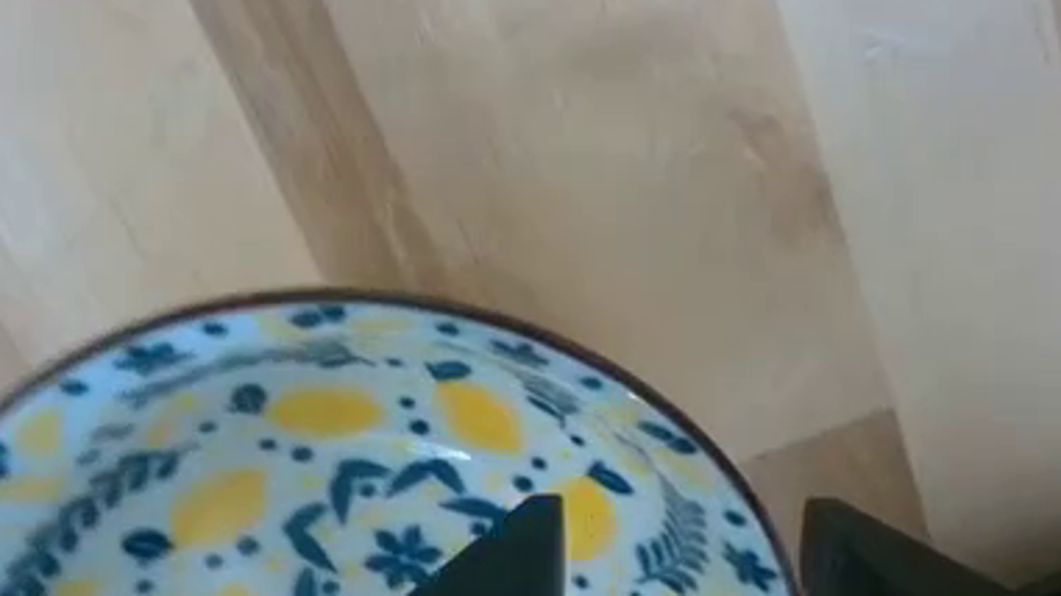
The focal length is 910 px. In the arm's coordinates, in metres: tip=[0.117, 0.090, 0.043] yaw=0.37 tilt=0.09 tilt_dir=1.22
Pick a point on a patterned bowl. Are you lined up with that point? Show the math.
Patterned bowl: pixel (238, 472)
Going straight down, the gripper lands at: (673, 494)
Offset right in the picture ~ -0.066 m
Offset up in the picture ~ -0.007 m (measured in the arm's xy plane; from this camera angle, the point appears above the landing spot)
Picture right, in the arm's axes = (cos(yaw), sin(yaw)) = (cos(0.37), sin(0.37)) = (0.932, 0.362)
Picture up, in the arm's axes = (-sin(yaw), cos(yaw)) = (-0.362, 0.932)
Move = offset right * picture right + offset up * picture up = -0.066 * (0.932, 0.362) + (-0.007) * (-0.362, 0.932) = (-0.059, -0.030) m
Goal = tip + move = (0.117, 0.090) + (-0.059, -0.030) = (0.058, 0.060) m
Length of the move = sqrt((-0.059)**2 + (-0.030)**2) = 0.066 m
Lined up (within 0.02 m)? 0.066 >= 0.02, so no
